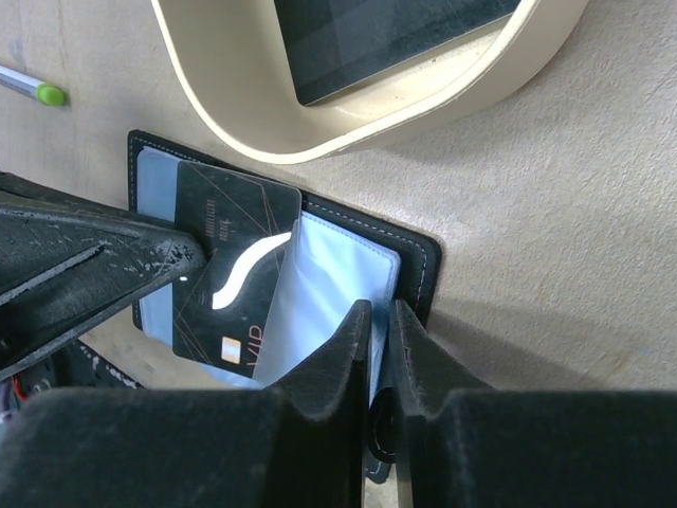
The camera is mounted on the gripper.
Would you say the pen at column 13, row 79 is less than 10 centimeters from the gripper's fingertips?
no
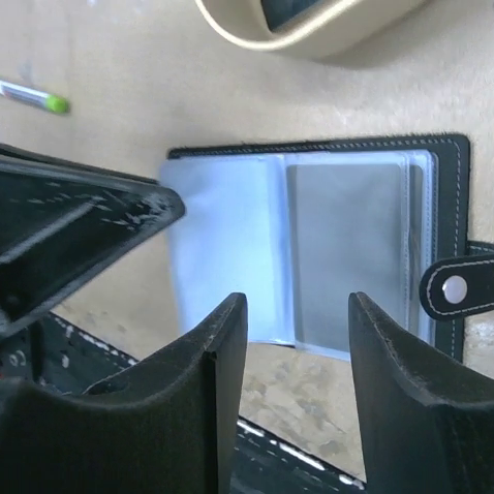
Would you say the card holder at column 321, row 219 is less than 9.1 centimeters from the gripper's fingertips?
yes
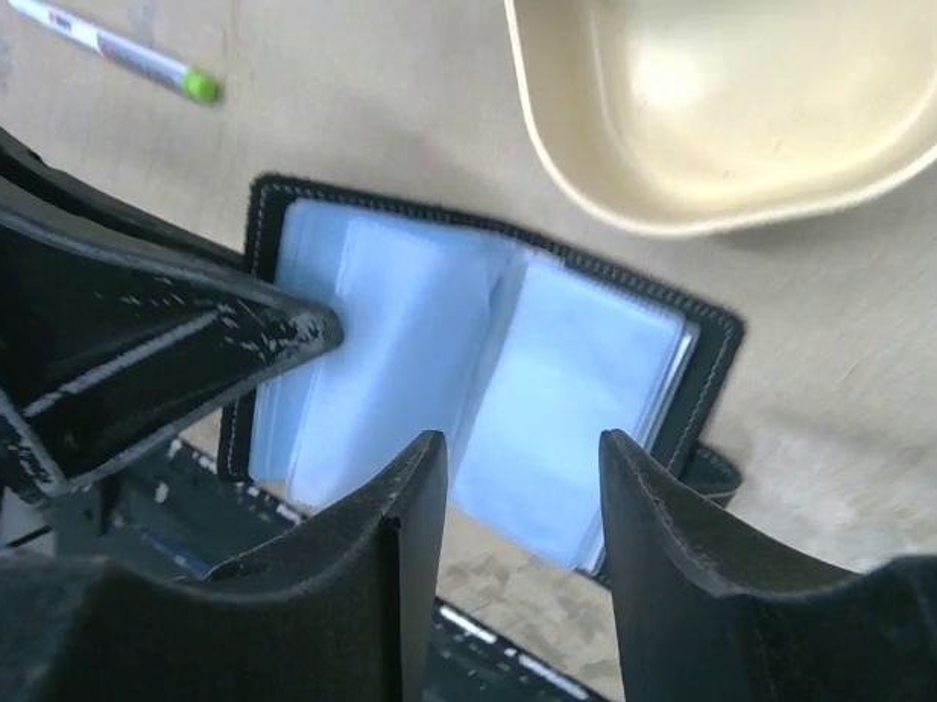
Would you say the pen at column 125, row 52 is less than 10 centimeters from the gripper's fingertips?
no
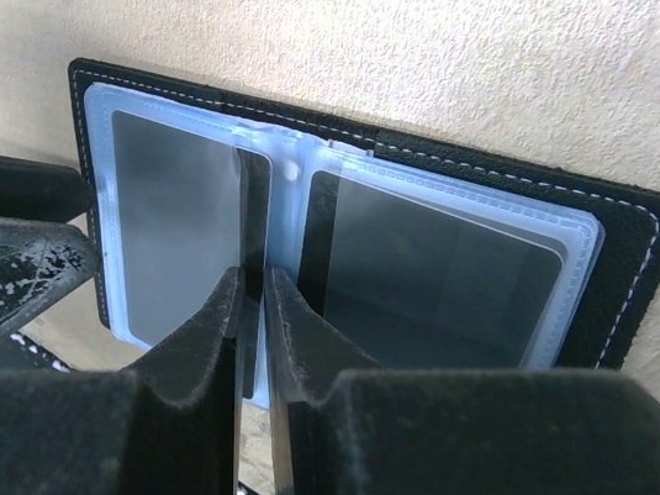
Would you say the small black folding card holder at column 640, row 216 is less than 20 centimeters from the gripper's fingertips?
yes
